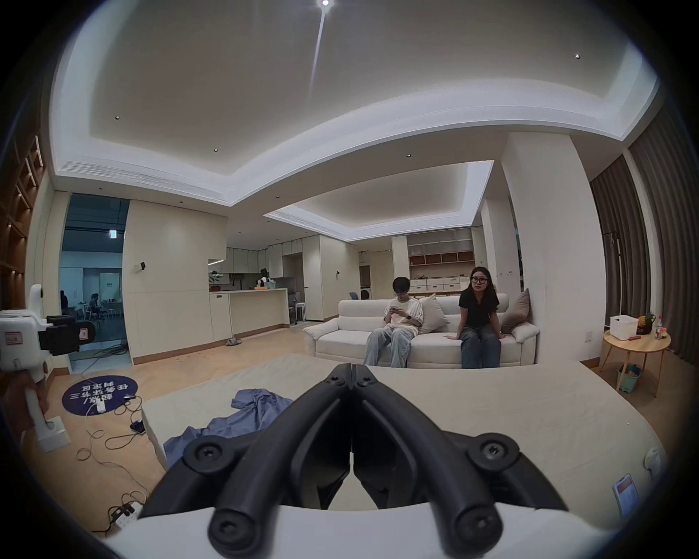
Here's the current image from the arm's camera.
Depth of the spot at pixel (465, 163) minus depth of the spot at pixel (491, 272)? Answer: approximately -0.91 m
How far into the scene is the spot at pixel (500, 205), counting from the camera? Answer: approximately 2.96 m
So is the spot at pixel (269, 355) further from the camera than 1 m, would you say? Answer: yes
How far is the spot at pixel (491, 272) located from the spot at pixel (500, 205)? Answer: approximately 1.30 m
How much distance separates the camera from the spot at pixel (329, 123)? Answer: approximately 1.82 m
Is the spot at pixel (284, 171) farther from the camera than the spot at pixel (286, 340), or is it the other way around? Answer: the spot at pixel (286, 340)
